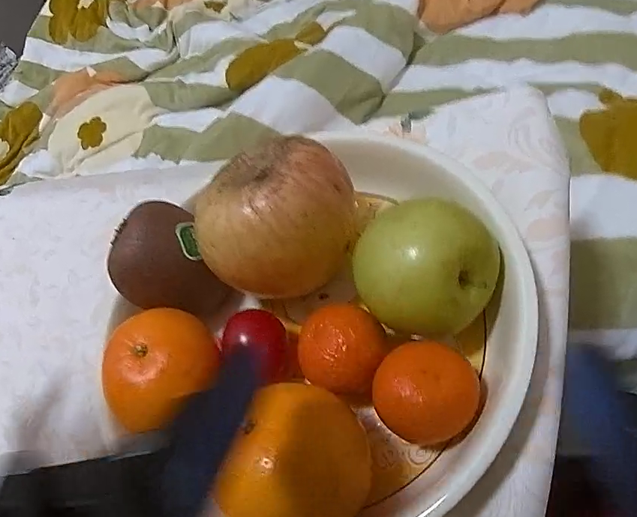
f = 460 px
1. Give the depth of the small orange located at column 427, row 389 relative to the camera. Give it in millimeters. A rough figure will do. Use a full sentence.
The camera sees the small orange located at column 427, row 389 at a depth of 144 mm.
2. distance from the small orange located at column 427, row 389 to the red cherry-like fruit located at column 253, row 333, in millimeters? A rough figure will do. Use a full sentence.
A straight line from the small orange located at column 427, row 389 to the red cherry-like fruit located at column 253, row 333 would be 73 mm long.
3. Find which of the white bowl located at column 515, row 258 and the kiwi located at column 155, row 254 lies farther from the camera. Use a full sentence.
Of the white bowl located at column 515, row 258 and the kiwi located at column 155, row 254, the more remote from the camera is the kiwi.
4. Give the range difference of point column 62, row 312 relative to the red cherry-like fruit located at column 253, row 333. Give it in millimeters. A rough figure will do. Use a full sentence.
The range offset of point column 62, row 312 beyond the red cherry-like fruit located at column 253, row 333 is 107 mm.
5. Report the point-to-point distance between the kiwi located at column 155, row 254 and the large apple located at column 276, row 218. Give it in millimeters. A rough figure will do. Reply in plain English.
Straight-line distance, the kiwi located at column 155, row 254 to the large apple located at column 276, row 218: 65 mm.
6. The green apple located at column 427, row 266 is it farther from camera than point column 568, row 135? Answer yes or no.
no
7. Is the camera more than 90 mm away from the large apple located at column 276, row 218? Answer yes or no.
yes
